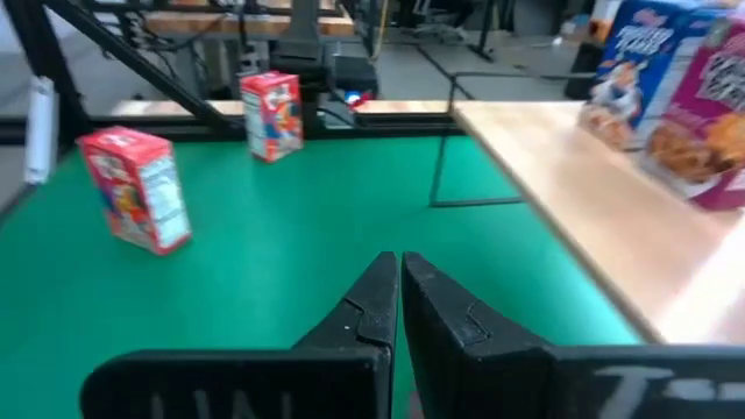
Were the blue cereal box at pixel (660, 27) exchanged with an item placed at the very middle of the picture, in which direction, right or left, would the blue cereal box at pixel (660, 27) be carried?
Left
Using clock directions with 12 straight ahead, is the pink Raisin Bran box at pixel (694, 153) nearer 3 o'clock or 9 o'clock for someone behind the camera facing the same way?
3 o'clock
Which vertical rule-of-thirds line is the pink Raisin Bran box at pixel (694, 153) farther from: left or right?
Left
